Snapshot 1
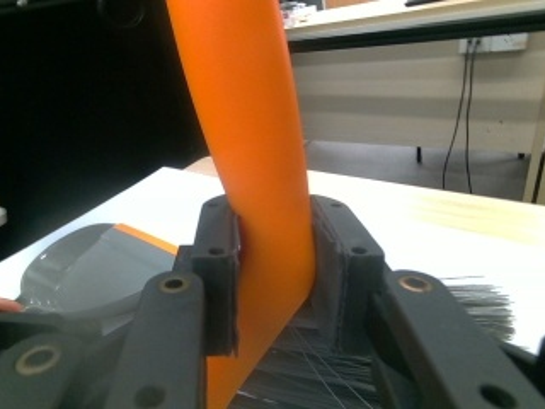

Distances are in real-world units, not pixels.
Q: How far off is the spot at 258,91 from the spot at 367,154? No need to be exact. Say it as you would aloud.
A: One hundred ninety-two centimetres
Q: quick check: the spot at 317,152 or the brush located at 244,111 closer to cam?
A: The brush located at 244,111
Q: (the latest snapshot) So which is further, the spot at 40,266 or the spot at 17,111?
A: The spot at 17,111
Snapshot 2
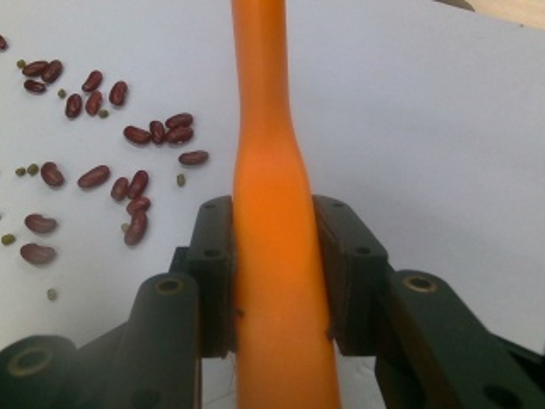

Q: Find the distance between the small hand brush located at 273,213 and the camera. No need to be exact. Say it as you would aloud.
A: Eight centimetres
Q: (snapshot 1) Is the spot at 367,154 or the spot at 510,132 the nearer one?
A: The spot at 510,132
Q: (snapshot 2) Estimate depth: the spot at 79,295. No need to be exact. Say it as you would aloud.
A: Fifteen centimetres
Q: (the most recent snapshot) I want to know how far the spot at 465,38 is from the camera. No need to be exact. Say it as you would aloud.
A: Twenty-three centimetres
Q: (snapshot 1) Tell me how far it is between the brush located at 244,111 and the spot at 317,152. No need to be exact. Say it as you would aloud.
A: Two hundred centimetres
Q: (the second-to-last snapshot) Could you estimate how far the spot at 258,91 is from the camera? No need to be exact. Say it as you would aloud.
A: Eight centimetres
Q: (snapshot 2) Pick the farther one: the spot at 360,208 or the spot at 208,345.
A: The spot at 360,208
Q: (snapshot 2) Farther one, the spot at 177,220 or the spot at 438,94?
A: The spot at 438,94
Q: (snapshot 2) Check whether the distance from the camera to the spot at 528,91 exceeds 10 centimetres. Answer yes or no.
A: Yes
